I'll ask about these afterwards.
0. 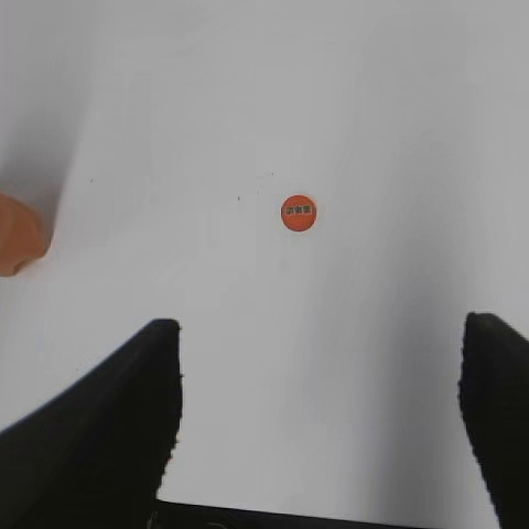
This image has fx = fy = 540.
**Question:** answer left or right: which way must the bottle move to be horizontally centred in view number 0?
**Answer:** right

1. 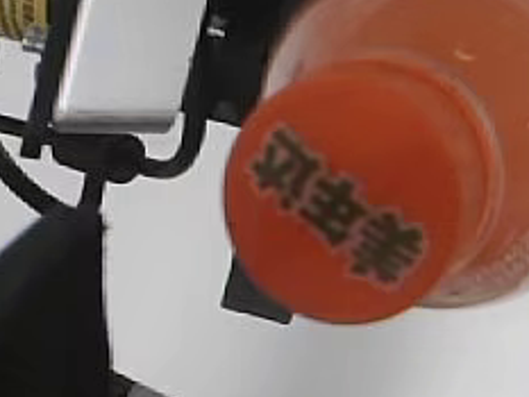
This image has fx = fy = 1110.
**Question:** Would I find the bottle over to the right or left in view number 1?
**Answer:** right

